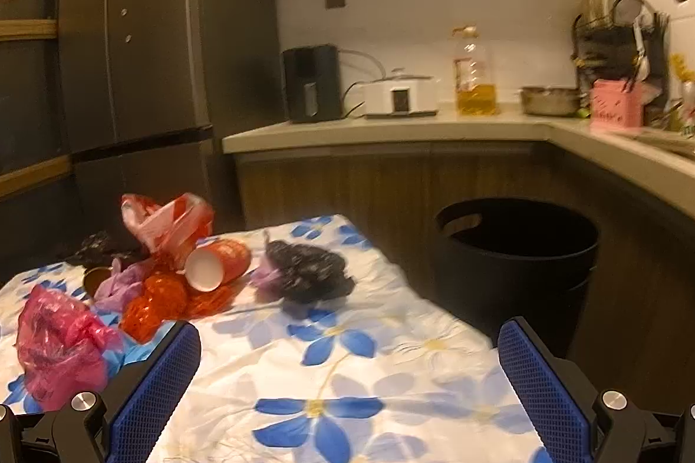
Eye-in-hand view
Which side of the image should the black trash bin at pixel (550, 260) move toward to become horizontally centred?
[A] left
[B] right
[A] left
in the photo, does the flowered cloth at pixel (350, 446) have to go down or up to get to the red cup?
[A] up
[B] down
[A] up
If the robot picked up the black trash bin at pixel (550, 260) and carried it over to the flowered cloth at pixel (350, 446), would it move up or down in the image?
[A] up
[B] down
[B] down
